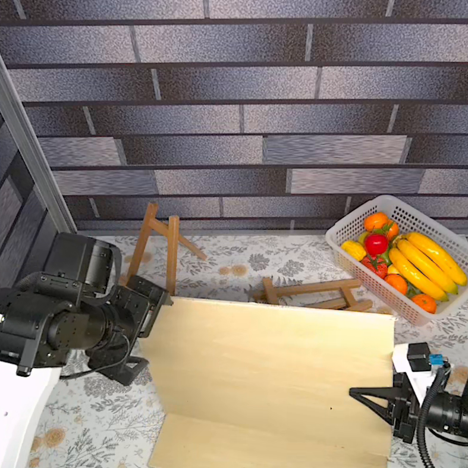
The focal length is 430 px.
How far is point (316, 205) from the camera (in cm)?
121.2
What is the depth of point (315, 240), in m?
1.214
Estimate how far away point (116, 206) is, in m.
1.213
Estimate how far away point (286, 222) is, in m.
1.256
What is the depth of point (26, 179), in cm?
106.6
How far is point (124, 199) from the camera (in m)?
1.195
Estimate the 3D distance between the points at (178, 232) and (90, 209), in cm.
40.8
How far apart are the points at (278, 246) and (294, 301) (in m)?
0.194
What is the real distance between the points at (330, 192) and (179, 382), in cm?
63.3
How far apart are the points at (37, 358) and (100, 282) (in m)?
0.123
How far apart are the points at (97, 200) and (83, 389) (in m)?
0.524
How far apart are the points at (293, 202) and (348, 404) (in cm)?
66.1
